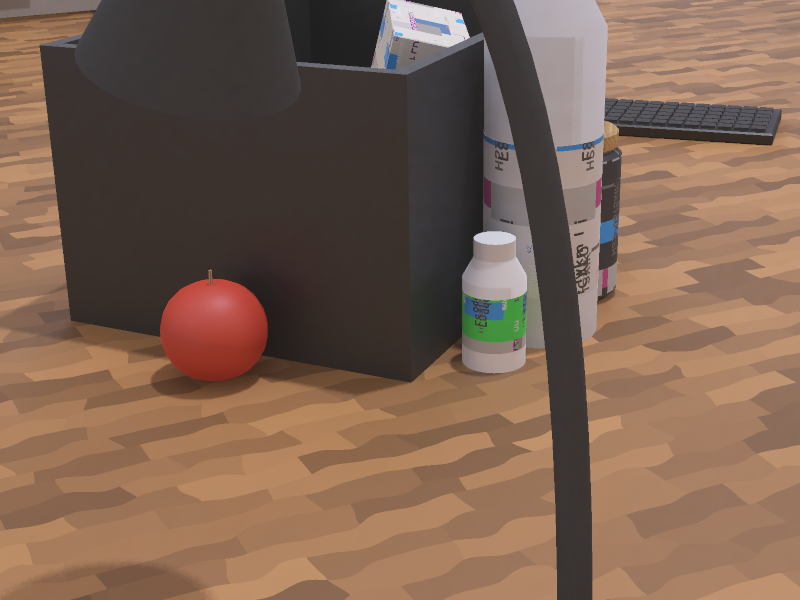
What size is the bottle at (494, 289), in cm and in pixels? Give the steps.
Actual size ~ 10.1 cm
Edge pixels: (494, 231), (494, 372)
Size in the image = 372 - 231 = 141 px
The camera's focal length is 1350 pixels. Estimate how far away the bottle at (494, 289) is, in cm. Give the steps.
Distance = focal length * actual size / size in the image = 1350 * 10.1 / 141 = 96.7 cm
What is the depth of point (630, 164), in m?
1.478
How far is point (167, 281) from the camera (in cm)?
102.1
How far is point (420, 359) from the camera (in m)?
0.965
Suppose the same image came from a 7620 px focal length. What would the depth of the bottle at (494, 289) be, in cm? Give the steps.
Distance = focal length * actual size / size in the image = 7620 * 10.1 / 141 = 545.8 cm
